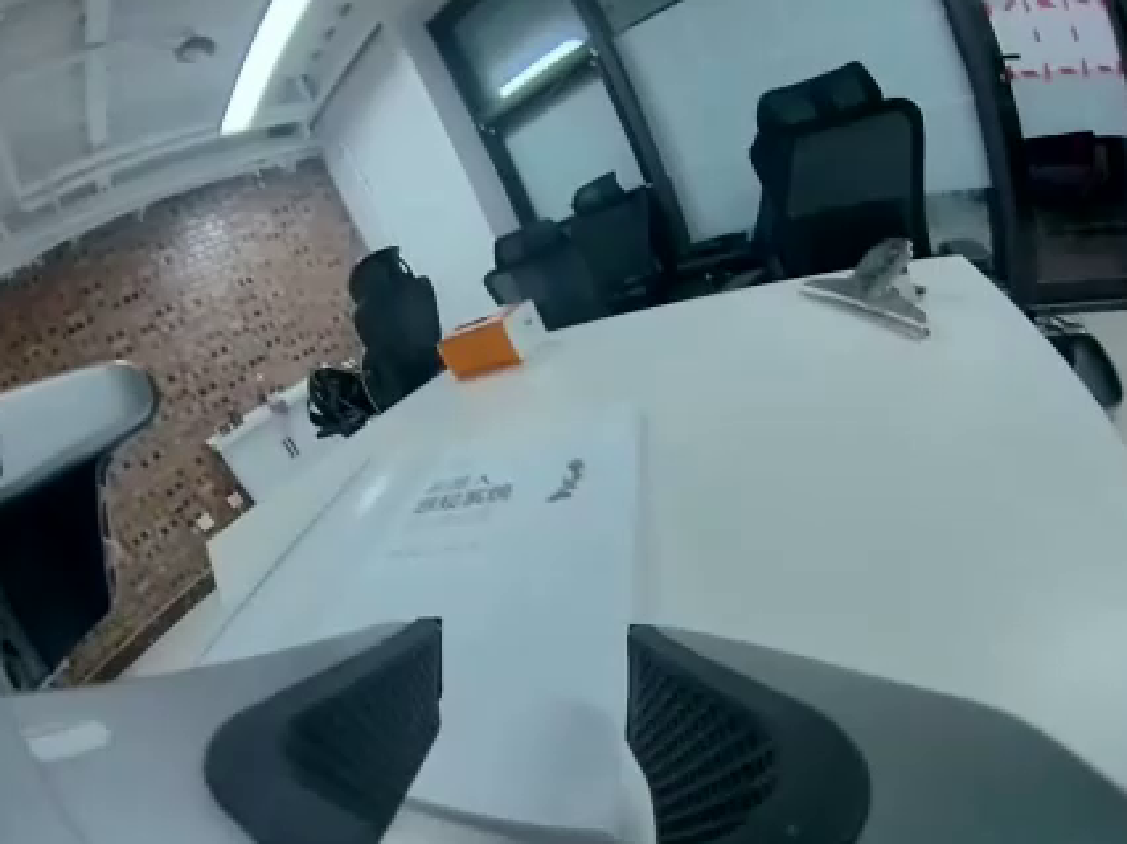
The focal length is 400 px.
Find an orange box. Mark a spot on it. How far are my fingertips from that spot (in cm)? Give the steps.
Where the fingertips would meet: at (505, 616), depth ≈ 10.7 cm
Orange box: at (490, 342), depth ≈ 57.3 cm
Ahead = object depth - fingertip depth = 57.3 - 10.7 = 46.6 cm
Right of the fingertips ≈ -5.1 cm
Down from the fingertips ≈ -17.9 cm
Distance = √(ahead² + right² + down²) = √(46.6² + (-5.1)² + (-17.9)²) = 50.2 cm
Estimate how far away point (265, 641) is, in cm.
21.6
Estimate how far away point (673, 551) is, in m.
0.165
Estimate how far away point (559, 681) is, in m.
0.130
